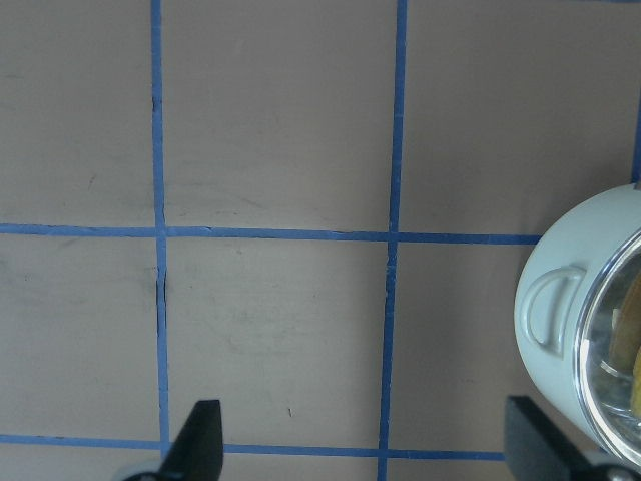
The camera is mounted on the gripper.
Input: If I'm looking through this camera, how far away is point (294, 141)?
A) 23.3 centimetres B) 46.4 centimetres C) 5.9 centimetres D) 11.7 centimetres
Output: B) 46.4 centimetres
Input: How far is point (171, 118) to point (83, 408)?
A) 16.4 centimetres B) 32.7 centimetres
Output: B) 32.7 centimetres
Input: How far off is point (284, 354) from whoever took this picture?
A) 49.2 centimetres B) 78.5 centimetres
Output: A) 49.2 centimetres
Input: Please tell me the depth of point (171, 118) as seen from the camera.
A) 108.6 centimetres B) 71.0 centimetres C) 46.4 centimetres
Output: C) 46.4 centimetres
Input: Tell me if point (612, 116) is beyond 61 centimetres from the camera.
A) Yes B) No
Output: B) No
Input: Work out how far point (612, 116) is from point (91, 463).
A) 65.9 centimetres B) 40.0 centimetres
Output: A) 65.9 centimetres
